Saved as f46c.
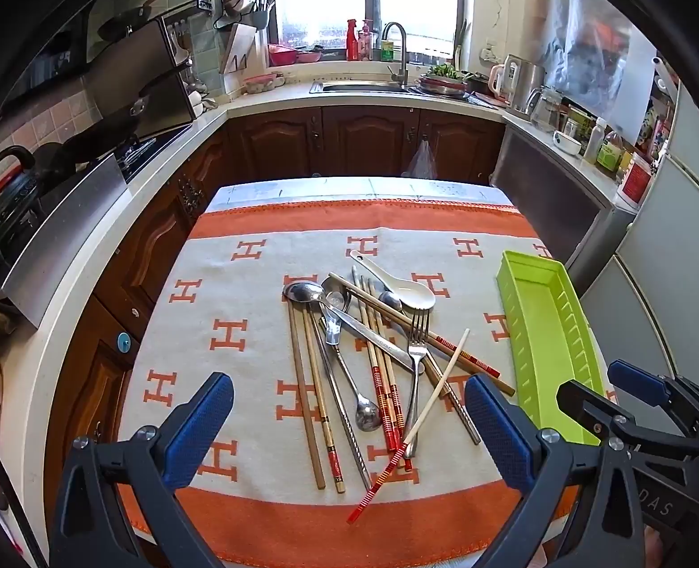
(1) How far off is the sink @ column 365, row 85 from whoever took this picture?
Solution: approx. 40.9 inches
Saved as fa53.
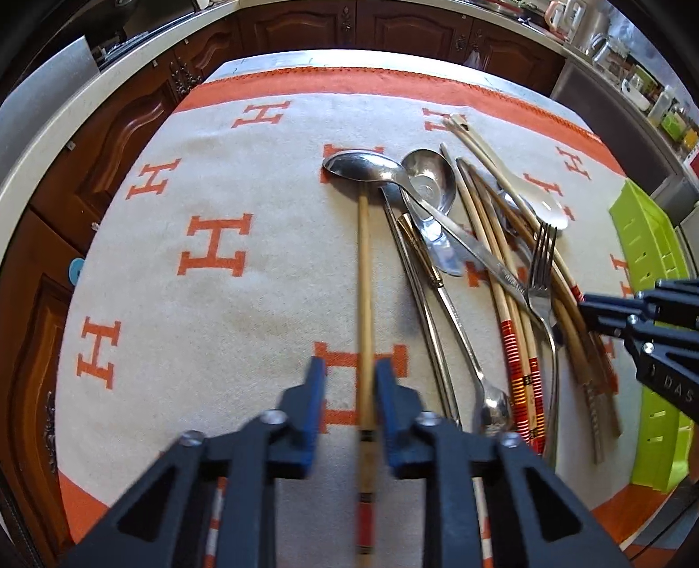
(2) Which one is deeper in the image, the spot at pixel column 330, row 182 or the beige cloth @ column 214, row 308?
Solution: the spot at pixel column 330, row 182
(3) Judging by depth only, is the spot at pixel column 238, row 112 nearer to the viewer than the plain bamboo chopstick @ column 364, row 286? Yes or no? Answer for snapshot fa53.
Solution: no
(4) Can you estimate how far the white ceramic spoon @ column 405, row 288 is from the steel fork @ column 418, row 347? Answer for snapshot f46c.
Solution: approx. 3.4 inches
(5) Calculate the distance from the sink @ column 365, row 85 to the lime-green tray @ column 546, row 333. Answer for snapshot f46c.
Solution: approx. 49.1 inches
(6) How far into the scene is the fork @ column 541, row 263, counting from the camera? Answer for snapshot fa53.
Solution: approx. 5.5 inches
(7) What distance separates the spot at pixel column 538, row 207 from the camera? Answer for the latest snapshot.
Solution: approx. 6.7 inches
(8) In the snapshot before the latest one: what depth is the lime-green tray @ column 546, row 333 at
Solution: approx. 12.0 inches
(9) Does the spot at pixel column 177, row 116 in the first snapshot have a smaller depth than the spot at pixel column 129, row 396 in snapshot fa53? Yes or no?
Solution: no
